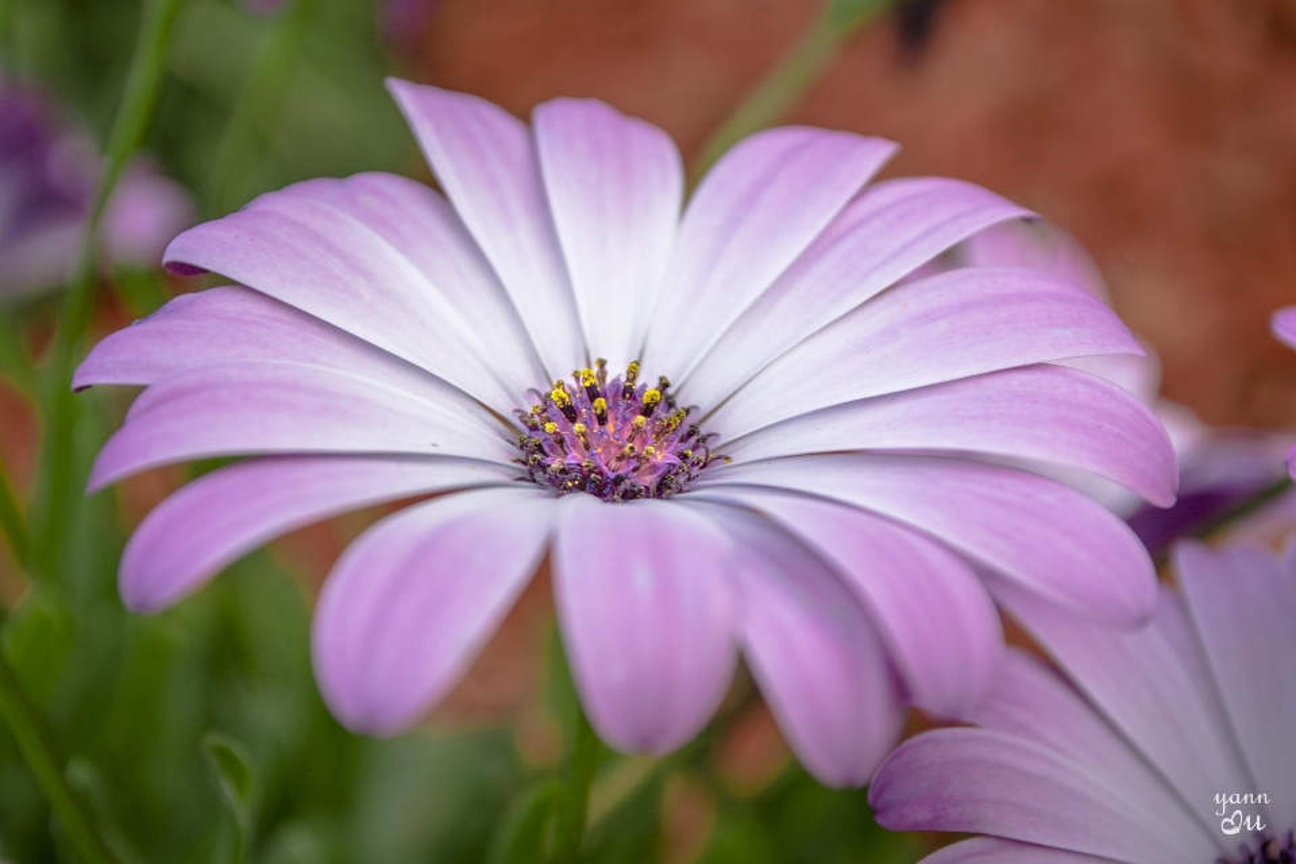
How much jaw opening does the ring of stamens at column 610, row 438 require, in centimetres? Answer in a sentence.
The ring of stamens at column 610, row 438 is approximately 1.3 centimetres in width.
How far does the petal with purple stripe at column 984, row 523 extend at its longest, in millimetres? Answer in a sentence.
From one end to the other, the petal with purple stripe at column 984, row 523 is roughly 24 millimetres.
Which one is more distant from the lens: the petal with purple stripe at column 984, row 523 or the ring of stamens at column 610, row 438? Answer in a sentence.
From the camera's viewpoint, the farther of the petal with purple stripe at column 984, row 523 and the ring of stamens at column 610, row 438 is the ring of stamens.
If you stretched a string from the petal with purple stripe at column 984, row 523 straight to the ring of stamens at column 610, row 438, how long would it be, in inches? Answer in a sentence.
The petal with purple stripe at column 984, row 523 and the ring of stamens at column 610, row 438 sit about 1.5 inches from each other.
